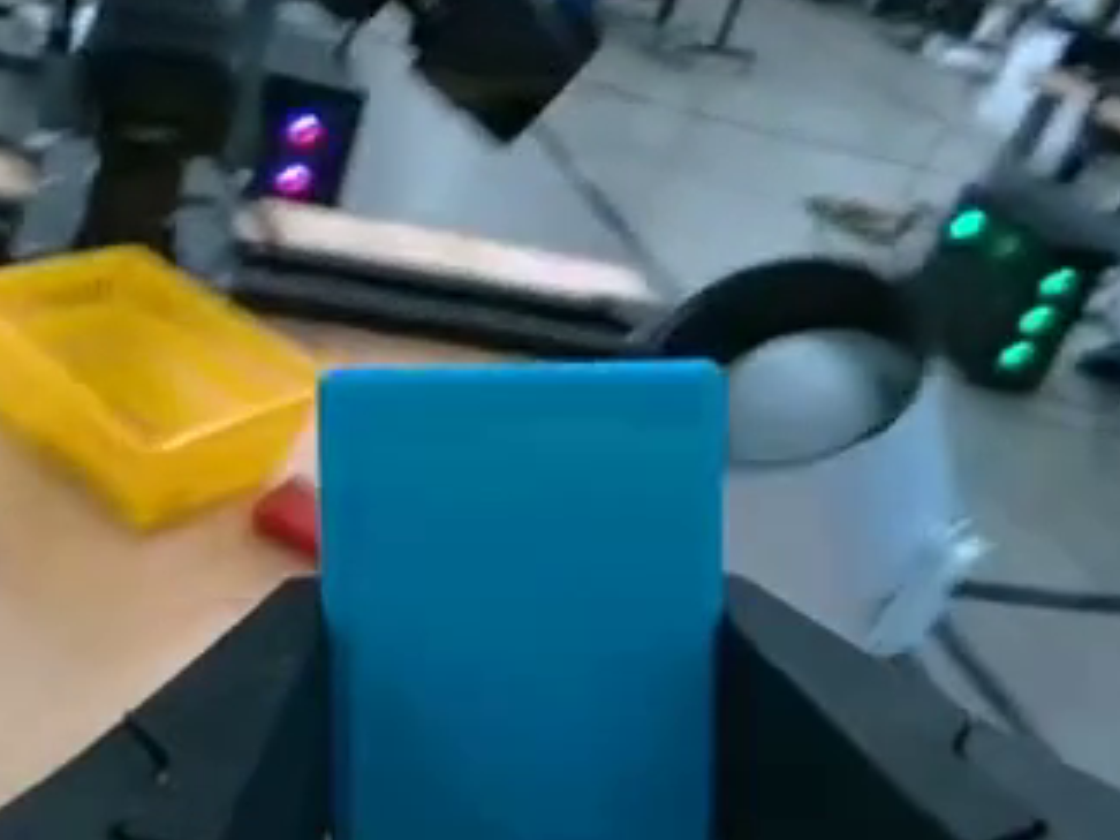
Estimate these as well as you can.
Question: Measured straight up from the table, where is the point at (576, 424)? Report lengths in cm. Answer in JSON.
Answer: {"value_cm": 27.2}

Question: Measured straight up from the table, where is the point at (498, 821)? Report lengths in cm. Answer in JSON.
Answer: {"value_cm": 24.3}

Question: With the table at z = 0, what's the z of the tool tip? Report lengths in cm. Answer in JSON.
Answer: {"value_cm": 24.7}

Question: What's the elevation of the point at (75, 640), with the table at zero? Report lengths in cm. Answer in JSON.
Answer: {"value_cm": 0.0}

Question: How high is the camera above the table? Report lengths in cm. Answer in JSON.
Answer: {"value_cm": 31.6}

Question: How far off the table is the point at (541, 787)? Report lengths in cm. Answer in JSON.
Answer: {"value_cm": 24.7}

